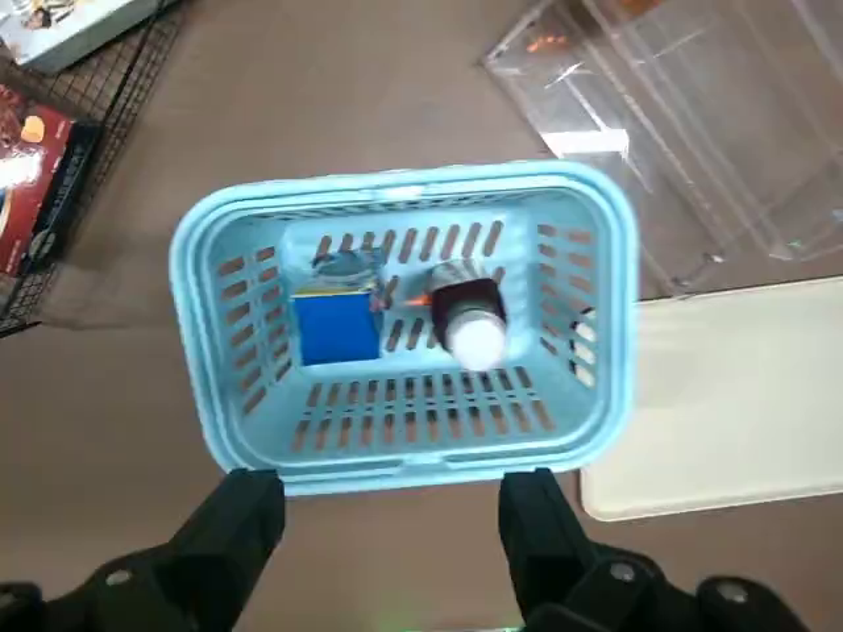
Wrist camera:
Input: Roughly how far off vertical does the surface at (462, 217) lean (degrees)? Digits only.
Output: 88
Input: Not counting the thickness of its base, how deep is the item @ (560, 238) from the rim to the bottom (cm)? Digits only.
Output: 18
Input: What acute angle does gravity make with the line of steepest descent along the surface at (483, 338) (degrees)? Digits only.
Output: 84
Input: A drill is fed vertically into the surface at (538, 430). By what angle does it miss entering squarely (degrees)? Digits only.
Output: 86
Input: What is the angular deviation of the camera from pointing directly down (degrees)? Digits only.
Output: 14
